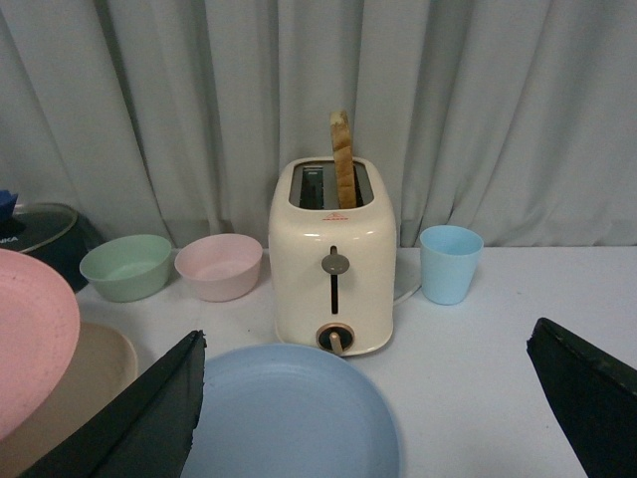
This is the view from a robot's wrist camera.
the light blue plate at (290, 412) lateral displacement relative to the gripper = 3.6 centimeters to the left
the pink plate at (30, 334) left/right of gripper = left
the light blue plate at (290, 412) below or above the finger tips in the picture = below
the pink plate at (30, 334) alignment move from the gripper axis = 25.2 centimeters to the left, then 16.2 centimeters down
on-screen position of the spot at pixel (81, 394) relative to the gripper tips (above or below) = below
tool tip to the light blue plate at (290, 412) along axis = 16.6 centimeters
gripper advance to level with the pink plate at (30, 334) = 17.2 centimeters
